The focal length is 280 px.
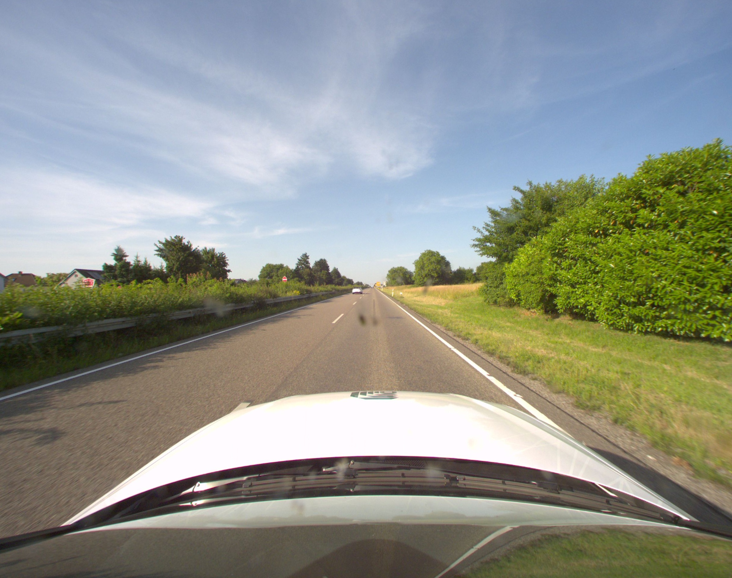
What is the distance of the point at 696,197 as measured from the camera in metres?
6.13

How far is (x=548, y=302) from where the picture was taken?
11272 millimetres

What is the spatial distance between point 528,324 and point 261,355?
9.49 meters

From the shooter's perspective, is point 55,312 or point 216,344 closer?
point 55,312

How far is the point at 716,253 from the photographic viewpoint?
222 inches

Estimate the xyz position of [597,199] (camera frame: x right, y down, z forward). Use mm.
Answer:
(7483, -2867, 8991)

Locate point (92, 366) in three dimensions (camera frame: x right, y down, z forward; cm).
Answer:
(-549, 154, 576)

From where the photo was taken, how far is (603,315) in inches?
331

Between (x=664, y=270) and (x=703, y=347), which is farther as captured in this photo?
(x=664, y=270)

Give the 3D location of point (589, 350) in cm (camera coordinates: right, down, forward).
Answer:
(544, 147, 683)

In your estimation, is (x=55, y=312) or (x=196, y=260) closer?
(x=55, y=312)

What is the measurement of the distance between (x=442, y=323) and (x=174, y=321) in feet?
31.6

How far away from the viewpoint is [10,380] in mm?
4770

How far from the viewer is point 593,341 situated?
24.1 ft

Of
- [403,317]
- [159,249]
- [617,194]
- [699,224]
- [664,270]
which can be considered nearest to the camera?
[699,224]

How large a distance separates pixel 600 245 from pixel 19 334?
13.2 metres

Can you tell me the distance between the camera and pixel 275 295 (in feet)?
61.1

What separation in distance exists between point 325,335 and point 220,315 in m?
6.34

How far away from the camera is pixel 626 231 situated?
7.37 meters

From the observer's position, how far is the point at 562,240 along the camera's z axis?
31.3 feet

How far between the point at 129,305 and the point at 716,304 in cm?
1329

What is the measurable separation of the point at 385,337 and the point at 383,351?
64.4 inches

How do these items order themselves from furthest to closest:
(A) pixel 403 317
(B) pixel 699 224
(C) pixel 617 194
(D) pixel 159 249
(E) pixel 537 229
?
(D) pixel 159 249 > (E) pixel 537 229 > (A) pixel 403 317 > (C) pixel 617 194 > (B) pixel 699 224
